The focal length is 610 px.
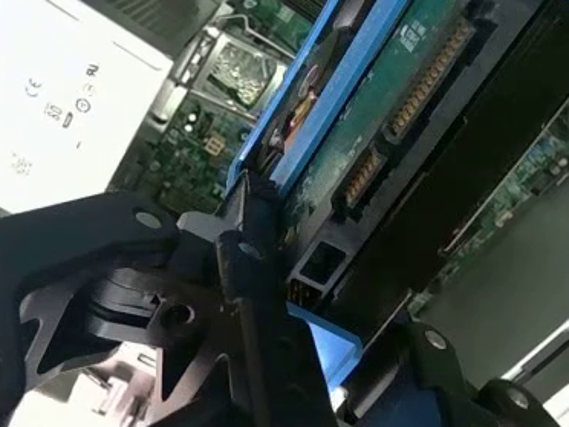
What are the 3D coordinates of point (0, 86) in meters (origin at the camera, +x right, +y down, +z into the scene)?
(-0.128, -0.057, 0.276)

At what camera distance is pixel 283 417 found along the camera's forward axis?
7.4 centimetres

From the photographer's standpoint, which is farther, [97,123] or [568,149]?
[568,149]

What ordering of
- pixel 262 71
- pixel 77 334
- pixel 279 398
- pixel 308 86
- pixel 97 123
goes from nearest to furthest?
pixel 279 398
pixel 77 334
pixel 308 86
pixel 97 123
pixel 262 71

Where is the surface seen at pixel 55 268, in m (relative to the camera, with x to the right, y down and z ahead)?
(-0.033, 0.008, 0.087)

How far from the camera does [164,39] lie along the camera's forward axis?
0.924 feet

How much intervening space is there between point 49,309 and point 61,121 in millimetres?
209

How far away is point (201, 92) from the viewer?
16.27 inches

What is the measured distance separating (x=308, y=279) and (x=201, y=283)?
2.2cm

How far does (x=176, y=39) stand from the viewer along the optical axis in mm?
293

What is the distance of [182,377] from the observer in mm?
101

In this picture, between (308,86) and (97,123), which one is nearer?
(308,86)

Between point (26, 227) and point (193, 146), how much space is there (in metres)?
0.348

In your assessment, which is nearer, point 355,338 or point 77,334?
point 77,334

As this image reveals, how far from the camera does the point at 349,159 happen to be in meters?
0.121

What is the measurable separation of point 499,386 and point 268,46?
31.9 centimetres

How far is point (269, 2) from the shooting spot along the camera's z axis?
39.0 centimetres

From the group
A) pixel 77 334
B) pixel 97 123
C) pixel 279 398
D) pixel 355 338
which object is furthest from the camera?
pixel 97 123

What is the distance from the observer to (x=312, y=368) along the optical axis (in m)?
0.086

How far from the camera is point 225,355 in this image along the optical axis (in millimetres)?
89

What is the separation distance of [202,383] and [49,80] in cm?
22.0

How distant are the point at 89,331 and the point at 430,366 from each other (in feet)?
0.204

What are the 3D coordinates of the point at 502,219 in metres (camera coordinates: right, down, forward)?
(0.159, 0.005, 0.449)
